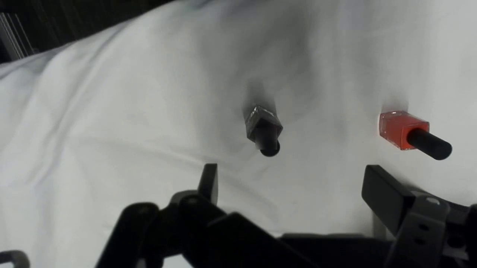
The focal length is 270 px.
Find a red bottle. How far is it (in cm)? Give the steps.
Location: (403, 128)
Edge pixels: (379, 119), (451, 152)
Apparent size = √((451 − 379)² + (152 − 119)²) = 79 px
True size ≈ 8.2 cm
Distance = focal length × true size ÷ apparent size = 270 × 8.2 ÷ 79 = 28.0 cm
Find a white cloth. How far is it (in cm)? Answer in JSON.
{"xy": [121, 103], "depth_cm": 29.5}
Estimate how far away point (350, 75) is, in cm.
28.7
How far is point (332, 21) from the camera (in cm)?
26.9
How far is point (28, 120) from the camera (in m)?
0.298
